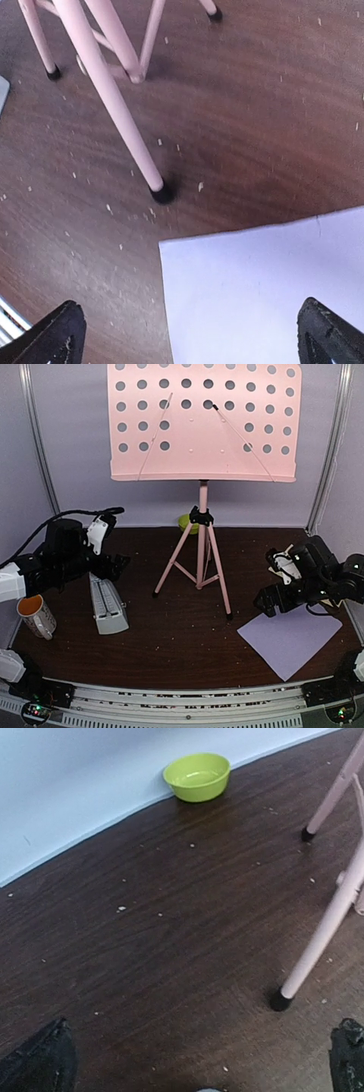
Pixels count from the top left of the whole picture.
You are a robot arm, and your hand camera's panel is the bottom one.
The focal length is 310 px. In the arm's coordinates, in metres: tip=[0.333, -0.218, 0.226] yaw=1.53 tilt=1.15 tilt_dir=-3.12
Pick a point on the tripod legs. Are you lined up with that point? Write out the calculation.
Tripod legs: pixel (359, 880)
Spot straight below the gripper: (231, 1083)
Offset right in the picture ~ 0.100 m
Offset up in the picture ~ 0.107 m
Picture right, in the arm's axes = (cos(yaw), sin(yaw)) = (cos(1.53), sin(1.53)) = (0.041, 0.999)
Picture up, in the arm's axes = (-sin(yaw), cos(yaw)) = (-0.999, 0.041)
Move = offset right * picture right + offset up * picture up = 0.100 * (0.041, 0.999) + 0.107 * (-0.999, 0.041) = (-0.103, 0.104) m
Target = tip + move = (0.333, -0.218) + (-0.103, 0.104) = (0.230, -0.114) m
Distance to move = sqrt((-0.103)**2 + 0.104**2) = 0.146 m
Lined up (within 0.02 m)? 0.146 >= 0.02, so no
